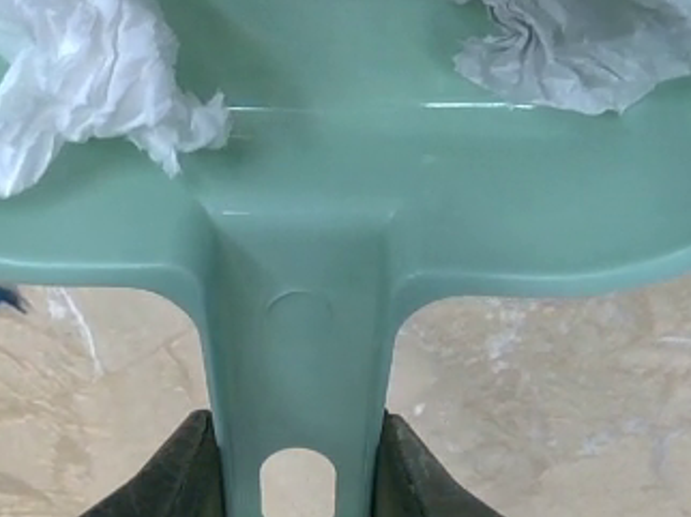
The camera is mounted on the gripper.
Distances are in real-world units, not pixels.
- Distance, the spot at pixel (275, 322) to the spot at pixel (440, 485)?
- approx. 3.2 centimeters
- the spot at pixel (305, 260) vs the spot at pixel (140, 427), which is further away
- the spot at pixel (140, 427)
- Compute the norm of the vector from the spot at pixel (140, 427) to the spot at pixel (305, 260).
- approx. 15.2 centimeters
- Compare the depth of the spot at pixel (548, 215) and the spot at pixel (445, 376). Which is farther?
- the spot at pixel (445, 376)
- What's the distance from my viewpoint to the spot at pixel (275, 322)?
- approx. 11.8 centimeters
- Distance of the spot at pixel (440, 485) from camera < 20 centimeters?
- yes
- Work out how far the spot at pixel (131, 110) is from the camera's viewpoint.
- approx. 10.8 centimeters
